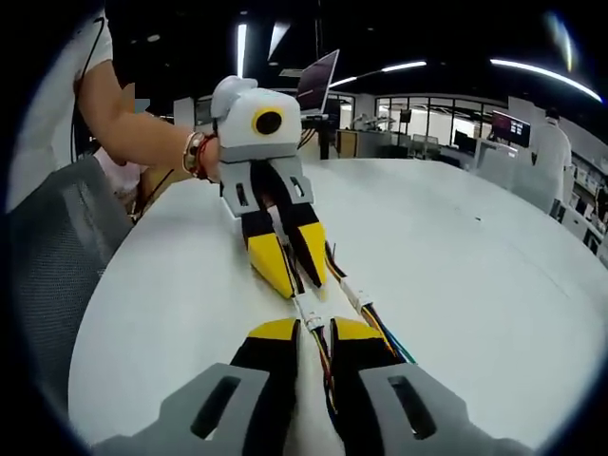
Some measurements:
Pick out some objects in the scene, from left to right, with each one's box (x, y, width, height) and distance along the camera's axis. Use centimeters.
1. black computer monitor: [296, 49, 43, 66]; 59.1 cm
2. black computer monitor: [454, 130, 22, 25]; 326.5 cm

